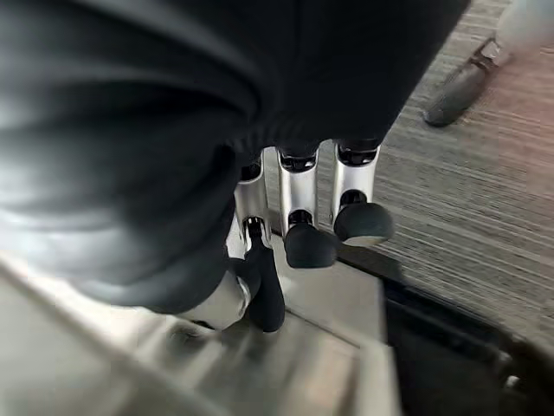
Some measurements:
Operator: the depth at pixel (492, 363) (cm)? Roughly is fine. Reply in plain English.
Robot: 14 cm from the camera.
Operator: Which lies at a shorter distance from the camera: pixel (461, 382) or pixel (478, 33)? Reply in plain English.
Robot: Pixel (461, 382) is nearer the lens.
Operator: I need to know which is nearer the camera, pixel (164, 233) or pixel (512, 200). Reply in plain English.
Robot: Pixel (164, 233), it seems.
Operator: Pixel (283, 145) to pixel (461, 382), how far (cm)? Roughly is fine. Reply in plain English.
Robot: They're about 15 cm apart.
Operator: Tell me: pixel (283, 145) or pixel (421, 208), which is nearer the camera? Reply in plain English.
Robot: Closer: pixel (283, 145)
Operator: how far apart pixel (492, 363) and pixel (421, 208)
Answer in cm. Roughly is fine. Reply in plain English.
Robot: 52 cm or so.
